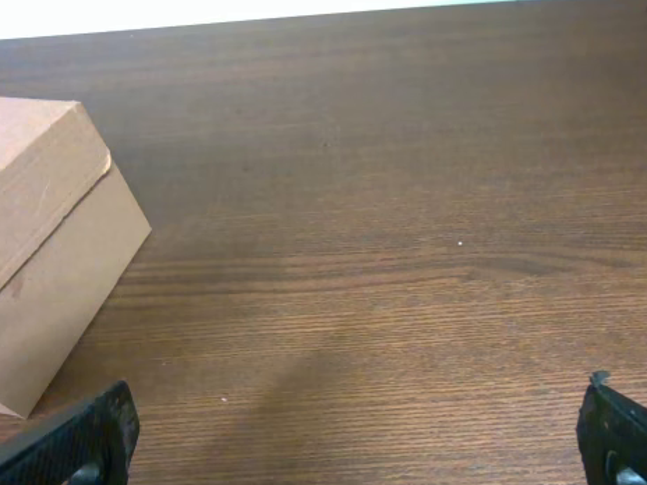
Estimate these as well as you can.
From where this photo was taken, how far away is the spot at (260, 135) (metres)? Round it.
0.39 m
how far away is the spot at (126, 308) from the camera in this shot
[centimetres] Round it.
28 cm
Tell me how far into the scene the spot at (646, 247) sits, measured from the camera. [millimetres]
269 mm
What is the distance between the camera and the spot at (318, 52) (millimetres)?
483 mm
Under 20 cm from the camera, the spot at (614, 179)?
No
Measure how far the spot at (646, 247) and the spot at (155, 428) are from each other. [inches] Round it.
12 in
